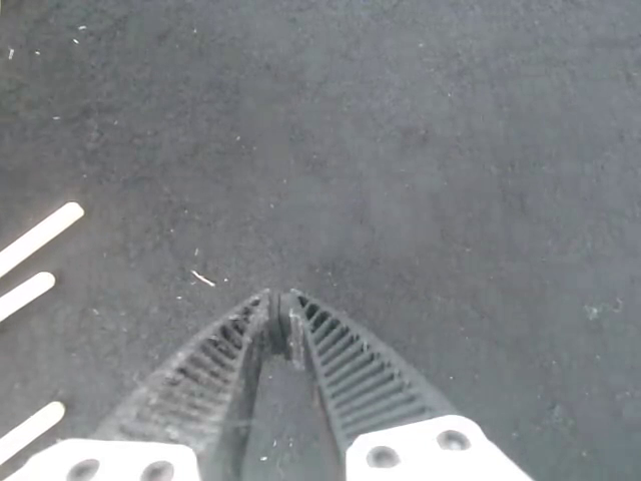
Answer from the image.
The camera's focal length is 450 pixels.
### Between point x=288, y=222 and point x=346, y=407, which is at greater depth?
Point x=288, y=222.

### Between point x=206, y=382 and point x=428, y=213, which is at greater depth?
Point x=428, y=213.

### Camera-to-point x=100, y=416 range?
About 13.7 cm.

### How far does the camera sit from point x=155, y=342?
About 14.2 cm.

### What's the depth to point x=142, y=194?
About 14.8 cm.

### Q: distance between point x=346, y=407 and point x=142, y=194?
About 9.8 cm.

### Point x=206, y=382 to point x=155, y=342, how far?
About 5.4 cm.

